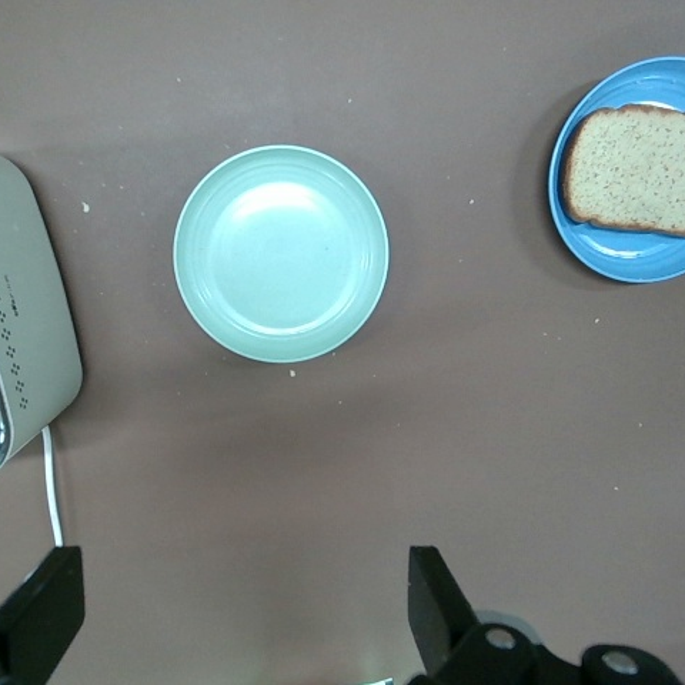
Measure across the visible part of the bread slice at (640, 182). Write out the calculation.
True size ≈ 10.8 cm
Edges: (635, 229), (650, 106)
Apparent size = √((650 - 635)² + (229 - 106)²) = 124 px
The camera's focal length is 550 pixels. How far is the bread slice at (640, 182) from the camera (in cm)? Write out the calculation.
Distance = focal length × true size / apparent size = 550 × 10.8 / 124 = 47.9 cm
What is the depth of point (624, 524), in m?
0.608
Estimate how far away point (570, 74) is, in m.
0.504
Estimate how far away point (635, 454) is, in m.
0.590
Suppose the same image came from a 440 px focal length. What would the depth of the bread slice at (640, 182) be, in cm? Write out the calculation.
Distance = focal length × true size / apparent size = 440 × 10.8 / 124 = 38.3 cm
